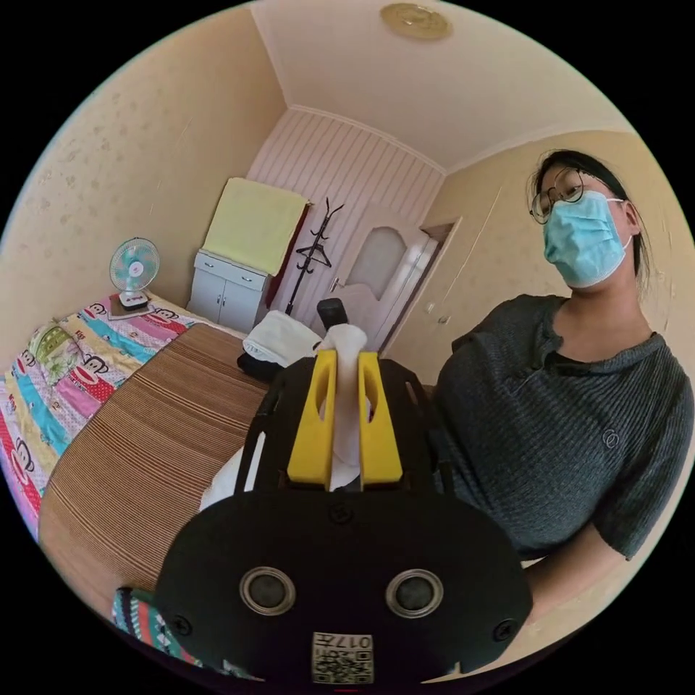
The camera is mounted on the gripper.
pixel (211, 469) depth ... 56 centimetres
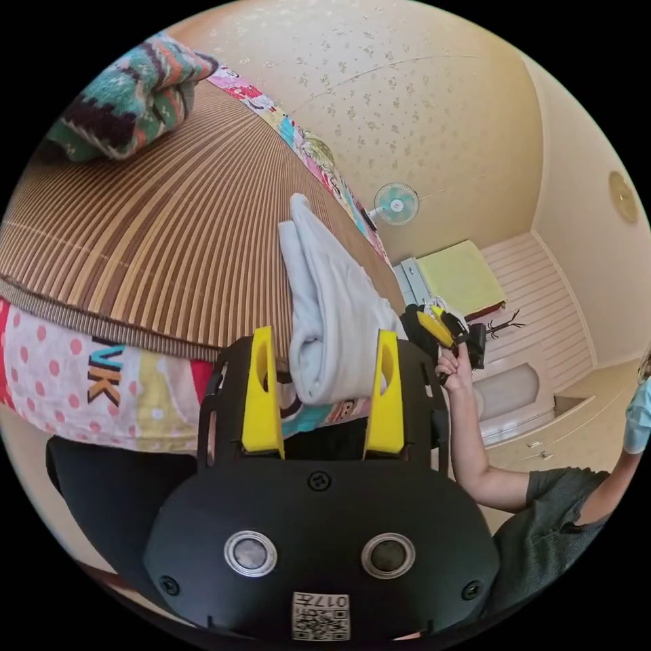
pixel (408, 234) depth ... 210 centimetres
